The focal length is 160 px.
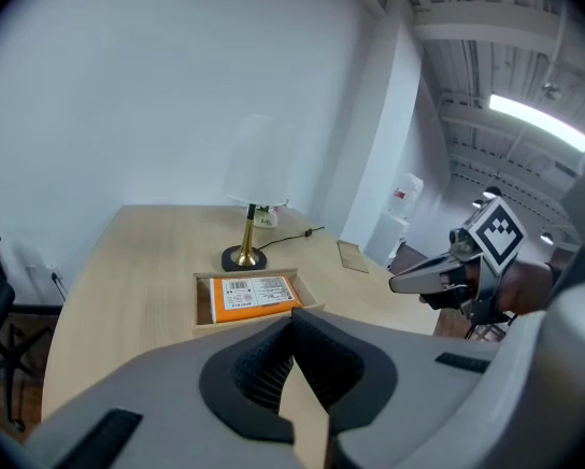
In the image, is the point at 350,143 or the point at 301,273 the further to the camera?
the point at 350,143

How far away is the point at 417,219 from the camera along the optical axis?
8.901 feet

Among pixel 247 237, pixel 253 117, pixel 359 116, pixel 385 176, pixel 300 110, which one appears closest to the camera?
pixel 253 117

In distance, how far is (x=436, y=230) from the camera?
2.917 metres

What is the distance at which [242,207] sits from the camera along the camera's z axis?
851 mm

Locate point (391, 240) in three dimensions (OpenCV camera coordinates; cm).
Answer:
(92.6, 5.6, 137.6)

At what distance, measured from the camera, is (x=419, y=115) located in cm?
160.0

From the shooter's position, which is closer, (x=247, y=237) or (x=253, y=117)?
(x=253, y=117)

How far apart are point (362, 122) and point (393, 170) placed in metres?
0.438

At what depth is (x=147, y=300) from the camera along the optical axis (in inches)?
9.87

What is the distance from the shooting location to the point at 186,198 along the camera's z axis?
0.673 meters

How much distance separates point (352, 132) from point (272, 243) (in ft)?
3.024

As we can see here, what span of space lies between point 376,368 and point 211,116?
85.1 cm

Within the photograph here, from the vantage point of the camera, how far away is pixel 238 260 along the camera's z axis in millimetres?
414

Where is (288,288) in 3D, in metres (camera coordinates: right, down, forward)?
(-0.007, 0.103, 0.298)

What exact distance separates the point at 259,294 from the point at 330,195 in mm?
1014

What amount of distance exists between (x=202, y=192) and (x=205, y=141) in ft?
0.764

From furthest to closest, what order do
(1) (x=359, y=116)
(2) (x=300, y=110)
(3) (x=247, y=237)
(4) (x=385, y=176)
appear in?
(4) (x=385, y=176)
(1) (x=359, y=116)
(2) (x=300, y=110)
(3) (x=247, y=237)

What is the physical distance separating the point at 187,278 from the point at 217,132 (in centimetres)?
62.4

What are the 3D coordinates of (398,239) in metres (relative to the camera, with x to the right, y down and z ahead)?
(0.972, 0.046, 1.338)

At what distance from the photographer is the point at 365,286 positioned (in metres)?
0.492

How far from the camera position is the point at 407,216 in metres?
1.385

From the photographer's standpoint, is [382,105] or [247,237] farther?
[382,105]
